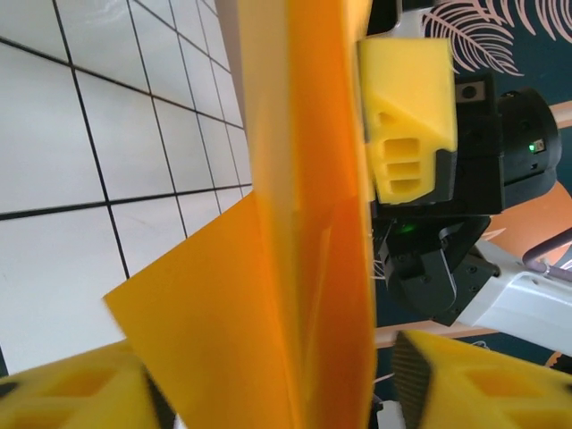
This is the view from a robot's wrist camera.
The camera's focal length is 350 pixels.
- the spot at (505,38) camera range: 0.604 m
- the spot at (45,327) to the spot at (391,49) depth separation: 0.094 m
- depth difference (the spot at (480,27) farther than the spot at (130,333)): 0.538 m
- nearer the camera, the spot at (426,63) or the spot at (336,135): The spot at (336,135)
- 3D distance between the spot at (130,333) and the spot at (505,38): 0.750 m
